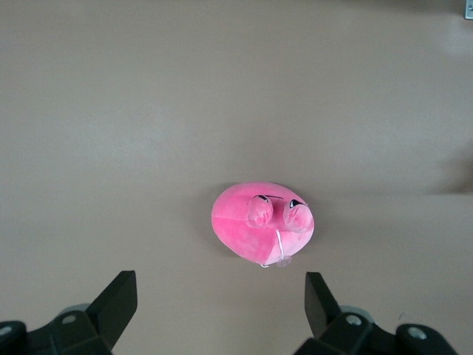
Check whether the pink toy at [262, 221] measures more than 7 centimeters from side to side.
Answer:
Yes.
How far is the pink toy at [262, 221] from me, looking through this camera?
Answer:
Around 42.2 centimeters.
